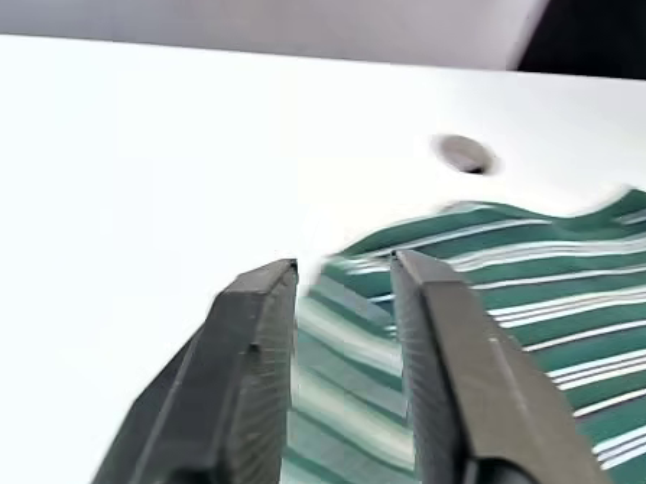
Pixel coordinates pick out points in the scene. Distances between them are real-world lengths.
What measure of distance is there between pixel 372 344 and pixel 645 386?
137mm

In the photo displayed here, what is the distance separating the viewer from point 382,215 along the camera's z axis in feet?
0.881

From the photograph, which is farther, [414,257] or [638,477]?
[638,477]

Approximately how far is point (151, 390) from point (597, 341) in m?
0.240

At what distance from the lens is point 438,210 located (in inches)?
11.17

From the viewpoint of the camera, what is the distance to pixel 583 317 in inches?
9.48

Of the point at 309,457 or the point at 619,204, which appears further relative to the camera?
the point at 619,204

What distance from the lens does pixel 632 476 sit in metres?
0.189

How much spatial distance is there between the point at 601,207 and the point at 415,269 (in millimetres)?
303

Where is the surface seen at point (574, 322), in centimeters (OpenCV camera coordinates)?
(13.3, 4.3, 23.6)

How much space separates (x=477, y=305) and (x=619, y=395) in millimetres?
194

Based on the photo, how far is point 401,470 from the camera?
0.578 ft

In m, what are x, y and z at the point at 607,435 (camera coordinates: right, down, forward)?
(0.126, 0.086, 0.198)

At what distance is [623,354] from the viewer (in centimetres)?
22.9

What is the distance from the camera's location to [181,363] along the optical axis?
0.202 ft

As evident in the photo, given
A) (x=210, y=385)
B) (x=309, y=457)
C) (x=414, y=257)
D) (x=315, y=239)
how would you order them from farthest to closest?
(x=315, y=239)
(x=309, y=457)
(x=414, y=257)
(x=210, y=385)

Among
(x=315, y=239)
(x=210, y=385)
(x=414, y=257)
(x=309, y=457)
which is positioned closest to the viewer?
(x=210, y=385)

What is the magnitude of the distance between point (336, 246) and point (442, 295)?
0.562ft

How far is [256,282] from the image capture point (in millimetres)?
79

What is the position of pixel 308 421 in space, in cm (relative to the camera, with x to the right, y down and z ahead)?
(-0.6, 7.5, 18.1)

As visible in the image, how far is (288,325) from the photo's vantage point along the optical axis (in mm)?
83

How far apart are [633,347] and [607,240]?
0.086 metres

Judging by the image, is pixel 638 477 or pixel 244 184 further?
pixel 244 184
